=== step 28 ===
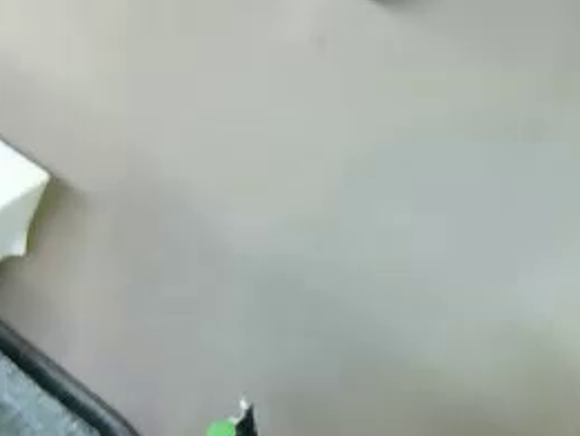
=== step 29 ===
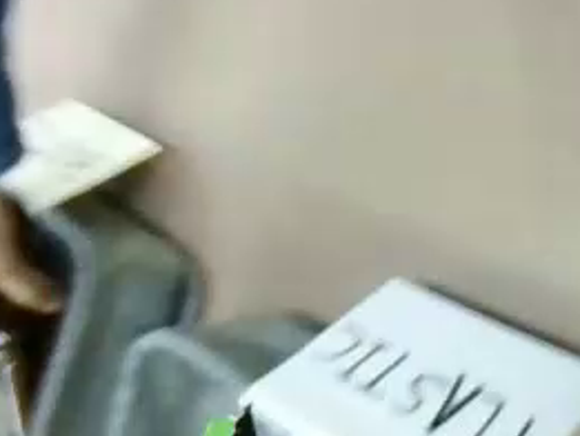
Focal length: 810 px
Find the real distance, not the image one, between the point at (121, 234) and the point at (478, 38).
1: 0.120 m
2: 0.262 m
2
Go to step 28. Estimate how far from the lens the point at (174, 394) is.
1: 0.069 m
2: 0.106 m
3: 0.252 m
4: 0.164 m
3
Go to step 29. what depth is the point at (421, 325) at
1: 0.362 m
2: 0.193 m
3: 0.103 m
1
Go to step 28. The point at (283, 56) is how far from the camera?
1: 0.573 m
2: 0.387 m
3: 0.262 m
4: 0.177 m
3
